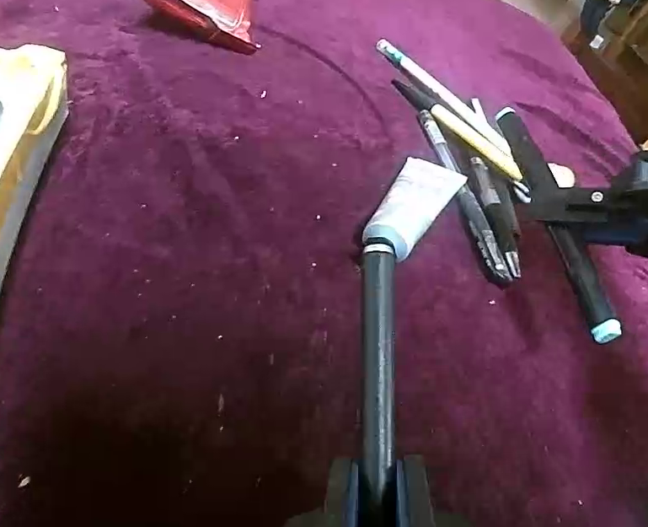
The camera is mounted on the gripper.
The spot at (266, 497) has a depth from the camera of 167mm.
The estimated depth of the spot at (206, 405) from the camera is 181mm.
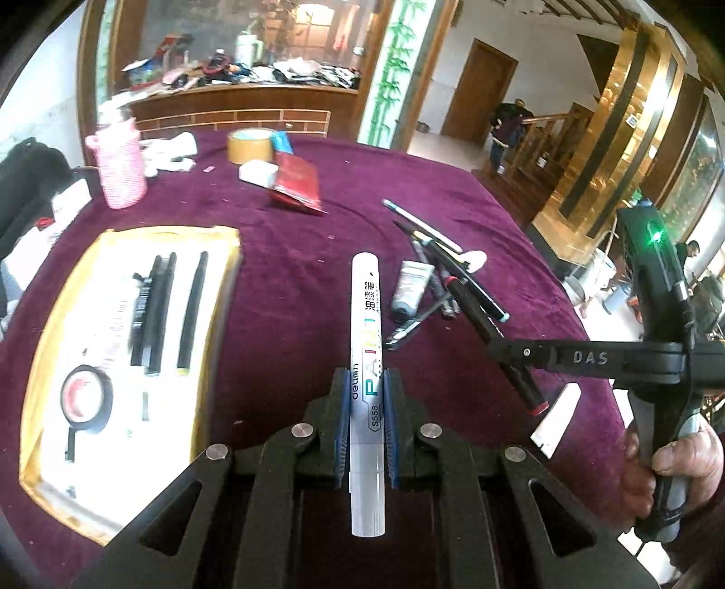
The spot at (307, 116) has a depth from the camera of 945mm.
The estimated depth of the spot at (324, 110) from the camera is 944mm.
